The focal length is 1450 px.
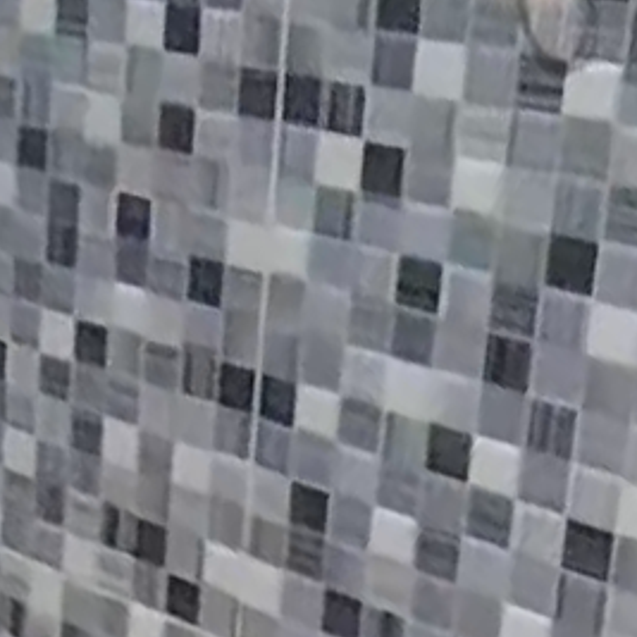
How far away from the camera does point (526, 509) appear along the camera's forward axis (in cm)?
63.5

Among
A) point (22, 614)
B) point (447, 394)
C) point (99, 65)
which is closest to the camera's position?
point (447, 394)

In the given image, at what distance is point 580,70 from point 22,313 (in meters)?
0.35

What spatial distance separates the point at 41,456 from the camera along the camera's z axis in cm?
80.2

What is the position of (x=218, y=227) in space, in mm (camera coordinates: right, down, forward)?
(-48, -44, 701)

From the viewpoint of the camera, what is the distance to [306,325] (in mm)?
684

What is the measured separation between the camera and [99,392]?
0.77 metres

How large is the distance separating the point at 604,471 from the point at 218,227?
0.22m

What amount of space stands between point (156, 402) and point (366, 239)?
0.516 feet

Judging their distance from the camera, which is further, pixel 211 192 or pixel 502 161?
pixel 211 192

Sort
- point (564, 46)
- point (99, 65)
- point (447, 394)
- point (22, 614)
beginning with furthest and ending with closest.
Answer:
point (22, 614)
point (99, 65)
point (447, 394)
point (564, 46)

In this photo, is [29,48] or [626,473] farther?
[29,48]

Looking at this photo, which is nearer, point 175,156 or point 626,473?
point 626,473

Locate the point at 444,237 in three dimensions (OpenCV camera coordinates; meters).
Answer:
(0.055, -0.036, 0.632)

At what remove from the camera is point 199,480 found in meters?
0.74

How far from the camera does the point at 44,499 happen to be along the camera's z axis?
80.6 cm

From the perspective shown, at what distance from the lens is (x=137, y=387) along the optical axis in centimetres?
74.9

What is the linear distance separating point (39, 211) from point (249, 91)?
148 millimetres

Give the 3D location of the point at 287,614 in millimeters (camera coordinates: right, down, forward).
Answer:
(-15, 147, 731)

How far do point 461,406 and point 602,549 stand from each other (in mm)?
87

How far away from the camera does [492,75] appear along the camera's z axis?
0.60 m

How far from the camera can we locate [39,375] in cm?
79.1

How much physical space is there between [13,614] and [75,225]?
239 millimetres
